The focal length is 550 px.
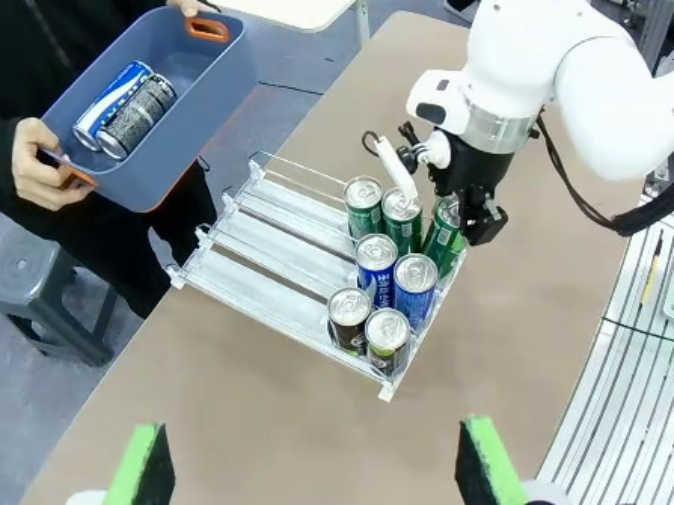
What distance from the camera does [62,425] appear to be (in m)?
1.61

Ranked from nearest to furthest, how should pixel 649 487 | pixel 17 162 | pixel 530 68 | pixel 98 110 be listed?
pixel 530 68
pixel 17 162
pixel 98 110
pixel 649 487

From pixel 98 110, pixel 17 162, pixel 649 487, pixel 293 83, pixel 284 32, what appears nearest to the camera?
pixel 17 162

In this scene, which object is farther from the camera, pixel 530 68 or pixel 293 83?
pixel 293 83

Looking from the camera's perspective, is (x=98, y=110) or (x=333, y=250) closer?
(x=98, y=110)

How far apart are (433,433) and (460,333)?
0.14 m

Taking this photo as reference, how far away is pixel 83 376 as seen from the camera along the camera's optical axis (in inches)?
67.08

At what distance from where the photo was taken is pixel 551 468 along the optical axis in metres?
0.75

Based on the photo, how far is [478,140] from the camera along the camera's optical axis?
20.37 inches

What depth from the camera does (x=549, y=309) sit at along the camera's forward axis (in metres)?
0.74

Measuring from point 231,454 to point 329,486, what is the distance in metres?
0.14

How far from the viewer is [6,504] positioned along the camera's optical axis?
146.9 centimetres

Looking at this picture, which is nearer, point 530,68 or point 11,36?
point 530,68

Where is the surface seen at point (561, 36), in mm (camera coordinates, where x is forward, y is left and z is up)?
(417, -195, 186)

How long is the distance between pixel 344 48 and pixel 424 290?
6.563 feet

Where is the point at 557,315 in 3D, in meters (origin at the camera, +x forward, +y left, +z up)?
(0.736, -0.318, -0.090)

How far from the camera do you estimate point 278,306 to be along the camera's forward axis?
2.544 ft

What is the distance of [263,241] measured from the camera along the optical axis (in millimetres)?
834

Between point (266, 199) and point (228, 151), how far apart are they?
1.35 metres

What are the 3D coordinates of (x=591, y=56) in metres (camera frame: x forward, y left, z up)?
(0.414, -0.222, 0.170)

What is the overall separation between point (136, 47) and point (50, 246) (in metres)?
0.99

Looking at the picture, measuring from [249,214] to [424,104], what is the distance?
411mm

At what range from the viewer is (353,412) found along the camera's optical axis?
698 mm
